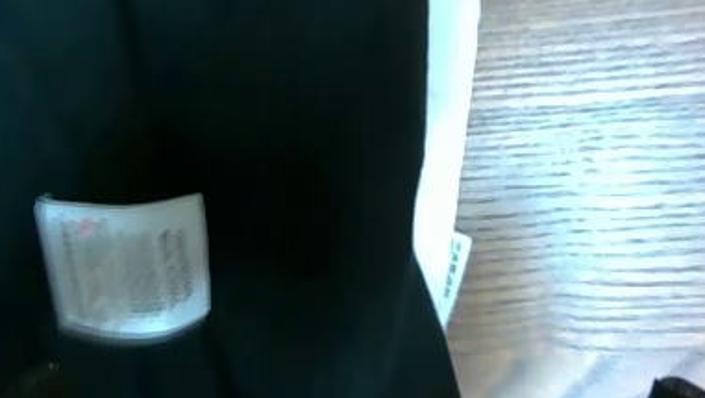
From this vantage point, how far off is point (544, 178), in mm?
It's 216mm away.

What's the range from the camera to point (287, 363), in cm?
Maybe 12.8cm.

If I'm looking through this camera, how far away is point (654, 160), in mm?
Maybe 210mm.

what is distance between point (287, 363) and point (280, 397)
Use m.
About 0.007m apart.

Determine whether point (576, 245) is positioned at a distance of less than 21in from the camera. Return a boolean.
true

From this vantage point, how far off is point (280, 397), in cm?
Roughly 12.9cm.

